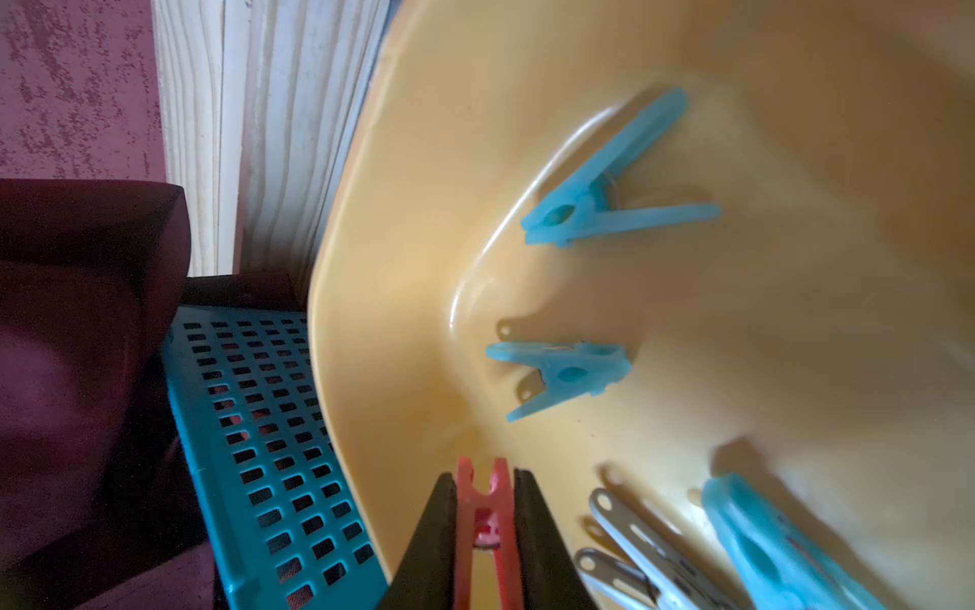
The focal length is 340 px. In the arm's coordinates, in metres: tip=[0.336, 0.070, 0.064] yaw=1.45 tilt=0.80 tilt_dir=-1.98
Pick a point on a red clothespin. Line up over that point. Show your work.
Red clothespin: at (483, 522)
Going straight down, the gripper lands at: (574, 419)
Offset right in the image ≈ 0.009 m, after correcting for the viewing angle (in raw pixels, the point is left of the landing spot)
Offset up in the image ≈ 0.005 m, after correcting for the viewing angle (in raw pixels, the point is below the landing spot)
Image right, in the arm's axes = (cos(yaw), sin(yaw)) = (cos(1.45), sin(1.45)) = (0.121, 0.993)
Image up, in the arm's axes = (-sin(yaw), cos(yaw)) = (-0.993, 0.121)
Move = offset right × image right + offset up × image up = 0.009 × (0.121, 0.993) + 0.005 × (-0.993, 0.121) = (-0.004, 0.010) m
Target = tip + move = (0.336, 0.070) + (-0.004, 0.010) = (0.332, 0.080) m
Length of the move = √((-0.004)² + 0.010²) = 0.011 m
Lined up before the move (within 0.02 m)? 0.011 < 0.02, so yes
